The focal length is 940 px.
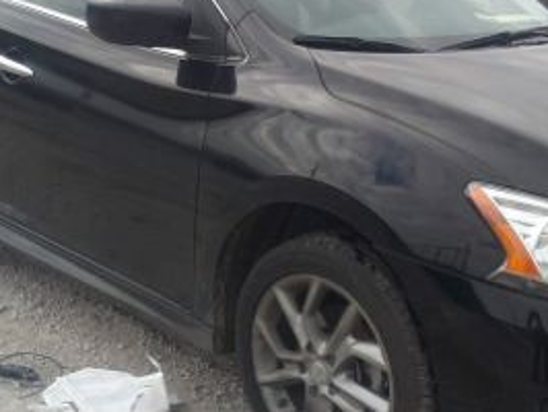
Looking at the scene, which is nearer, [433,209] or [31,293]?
[433,209]

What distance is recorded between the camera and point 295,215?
2.62 metres

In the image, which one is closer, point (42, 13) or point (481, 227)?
point (481, 227)

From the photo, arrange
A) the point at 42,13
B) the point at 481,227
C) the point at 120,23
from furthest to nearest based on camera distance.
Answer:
the point at 42,13 > the point at 120,23 > the point at 481,227

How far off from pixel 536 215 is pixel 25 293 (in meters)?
2.47

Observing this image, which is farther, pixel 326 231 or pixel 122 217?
pixel 122 217

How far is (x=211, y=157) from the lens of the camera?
275 cm

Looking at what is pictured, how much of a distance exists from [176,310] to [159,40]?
85 centimetres

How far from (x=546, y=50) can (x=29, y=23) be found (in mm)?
1790

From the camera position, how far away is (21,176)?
3518 millimetres

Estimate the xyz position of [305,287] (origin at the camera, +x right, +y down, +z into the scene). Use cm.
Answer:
(9, 22, 260)

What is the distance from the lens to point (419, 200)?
2259 mm

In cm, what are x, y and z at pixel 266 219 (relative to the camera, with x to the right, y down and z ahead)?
(-2, 4, 270)

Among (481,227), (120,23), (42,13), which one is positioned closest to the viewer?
(481,227)

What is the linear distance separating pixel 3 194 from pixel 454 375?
6.85 feet

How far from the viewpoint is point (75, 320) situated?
3742 millimetres

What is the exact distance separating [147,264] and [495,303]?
131cm

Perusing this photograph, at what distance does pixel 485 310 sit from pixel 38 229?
1942mm

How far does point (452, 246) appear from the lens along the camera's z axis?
86.3 inches

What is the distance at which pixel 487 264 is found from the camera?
215 cm

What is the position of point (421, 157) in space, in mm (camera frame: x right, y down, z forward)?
(364, -119, 2300)

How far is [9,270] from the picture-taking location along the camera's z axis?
13.7ft

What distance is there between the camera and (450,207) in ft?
7.27
